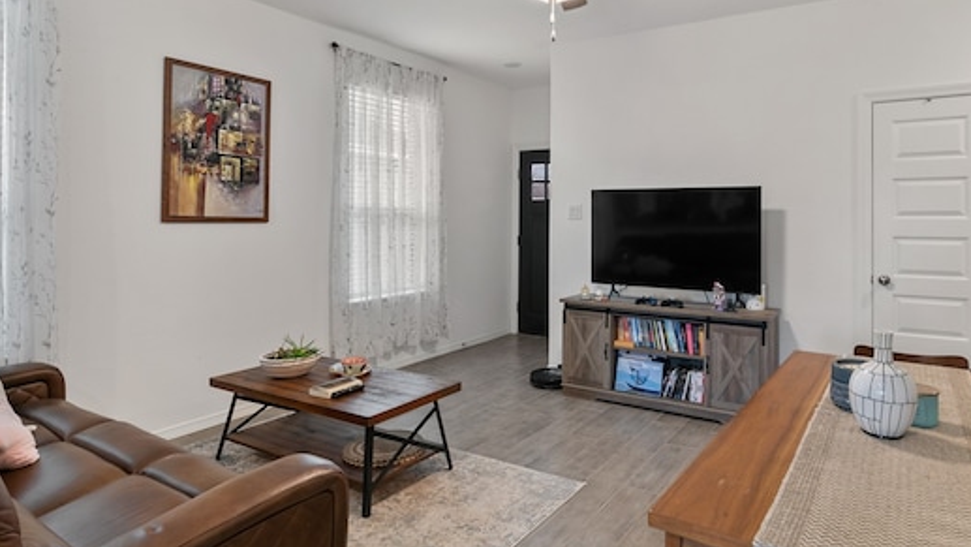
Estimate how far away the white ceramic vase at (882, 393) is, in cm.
137.4
